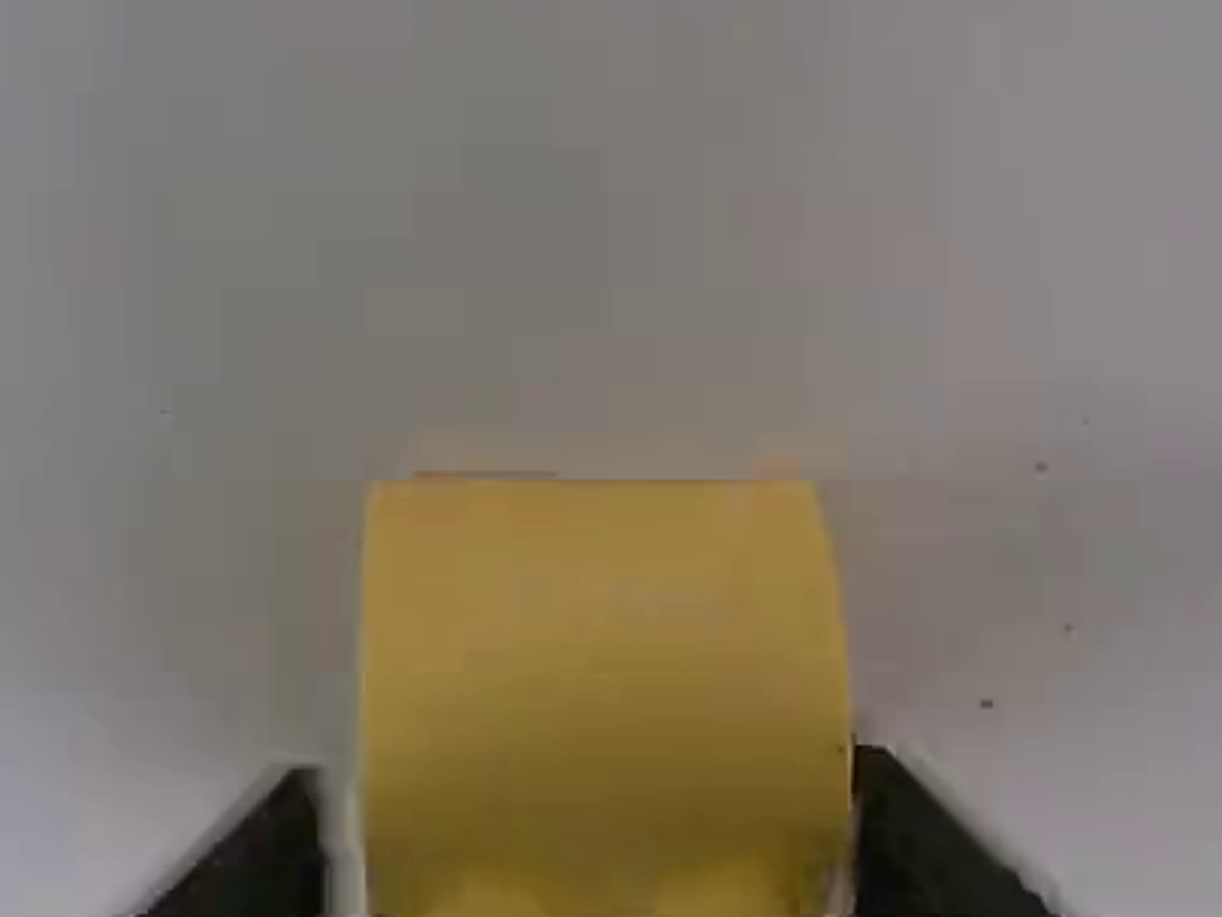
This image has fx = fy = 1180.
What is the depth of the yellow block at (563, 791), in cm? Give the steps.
Real span ≈ 3.2 cm
Edges: (357, 791), (852, 791)
Span in pixels = 852 − 357 = 495 px
Distance from the camera = focal length × real span / span in pixels = 1180 × 3.2 / 495 = 7.6 cm
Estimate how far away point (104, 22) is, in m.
0.067
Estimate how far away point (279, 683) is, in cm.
10.0
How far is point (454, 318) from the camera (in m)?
0.080
